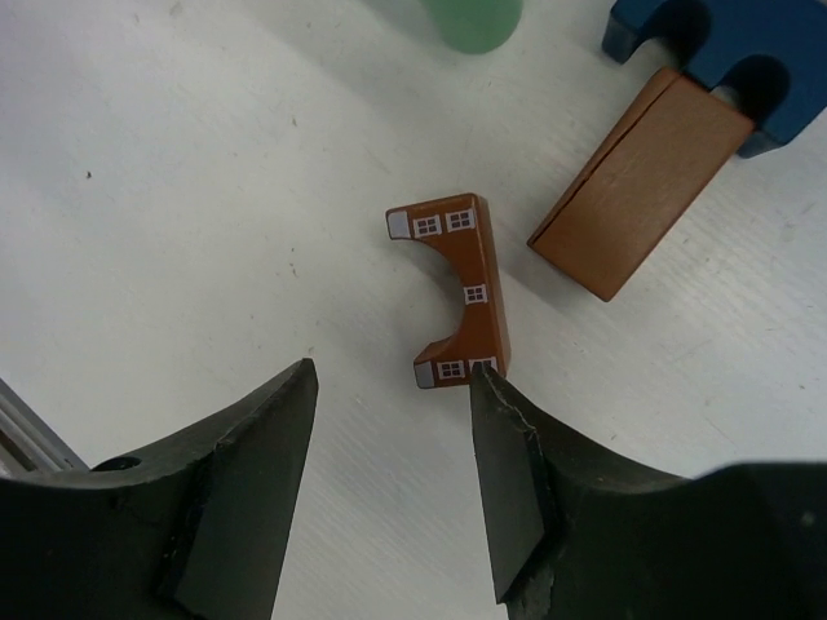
Straight-line range from the fingertips to the brown brick: 8.8 cm.
For alignment with the brown arch, the direction of travel is right.
From where the picture was taken, the brown arch is about 15.5 cm away.
